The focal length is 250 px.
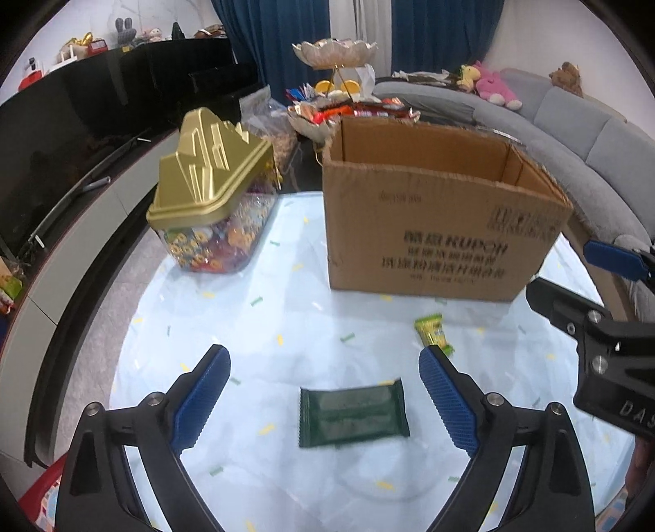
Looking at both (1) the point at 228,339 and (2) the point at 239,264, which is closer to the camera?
(1) the point at 228,339

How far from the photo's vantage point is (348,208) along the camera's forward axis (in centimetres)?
18.9

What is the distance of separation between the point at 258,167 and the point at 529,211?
0.318m

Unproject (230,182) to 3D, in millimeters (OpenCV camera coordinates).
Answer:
(-106, -108, 256)

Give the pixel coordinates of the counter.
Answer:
[254,409]

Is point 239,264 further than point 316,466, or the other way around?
point 239,264

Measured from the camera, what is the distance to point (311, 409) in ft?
0.625

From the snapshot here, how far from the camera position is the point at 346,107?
1.316 feet

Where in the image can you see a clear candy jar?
[213,201]

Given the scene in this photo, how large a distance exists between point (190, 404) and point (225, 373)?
0.109 ft

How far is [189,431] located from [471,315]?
275 mm

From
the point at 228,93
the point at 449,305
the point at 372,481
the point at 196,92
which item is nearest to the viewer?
the point at 372,481

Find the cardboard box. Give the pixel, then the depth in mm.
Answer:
[434, 221], 183 mm

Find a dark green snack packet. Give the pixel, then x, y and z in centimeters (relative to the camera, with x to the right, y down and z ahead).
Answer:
(353,412), at (2.4, 11.1, 18.6)

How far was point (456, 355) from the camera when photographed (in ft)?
0.710

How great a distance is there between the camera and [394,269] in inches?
9.27

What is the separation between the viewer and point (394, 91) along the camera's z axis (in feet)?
4.532

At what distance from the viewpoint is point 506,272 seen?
0.209 meters

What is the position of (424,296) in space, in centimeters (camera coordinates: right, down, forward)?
(11.0, 2.0, 26.1)

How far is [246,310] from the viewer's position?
0.881ft

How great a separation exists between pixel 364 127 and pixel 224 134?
6.82 inches
